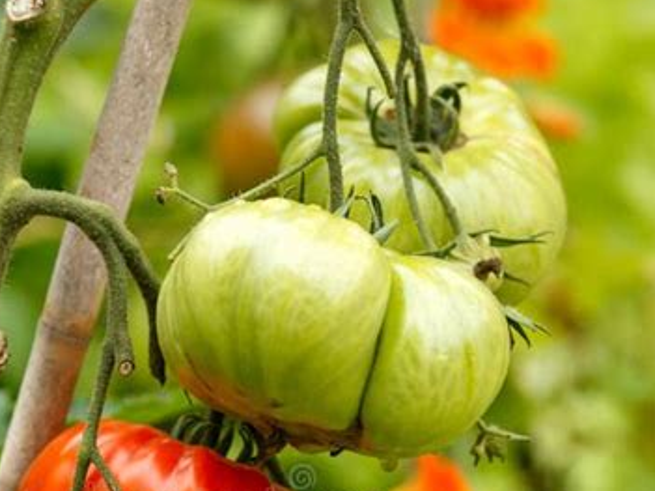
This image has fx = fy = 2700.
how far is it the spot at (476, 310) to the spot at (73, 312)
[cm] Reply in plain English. The 3D distance between the spot at (476, 310) and the spot at (73, 312) comes to 14.6 cm.
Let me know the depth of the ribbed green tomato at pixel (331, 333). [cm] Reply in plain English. The ribbed green tomato at pixel (331, 333) sits 67.8 cm from the camera.
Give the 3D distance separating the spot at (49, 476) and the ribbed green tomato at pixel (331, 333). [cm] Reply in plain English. The distance separating the spot at (49, 476) and the ribbed green tomato at pixel (331, 333) is roughly 11.2 cm.
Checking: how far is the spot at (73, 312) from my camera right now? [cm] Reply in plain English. The range from the camera to the spot at (73, 312) is 79.1 cm.
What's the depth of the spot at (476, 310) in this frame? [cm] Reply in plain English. The spot at (476, 310) appears at a camera distance of 69.3 cm.
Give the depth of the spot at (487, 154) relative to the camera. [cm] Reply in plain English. In camera coordinates, the spot at (487, 154) has a depth of 76.3 cm.
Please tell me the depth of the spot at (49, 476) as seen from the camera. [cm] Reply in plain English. The spot at (49, 476) lies at roughly 75.2 cm from the camera.
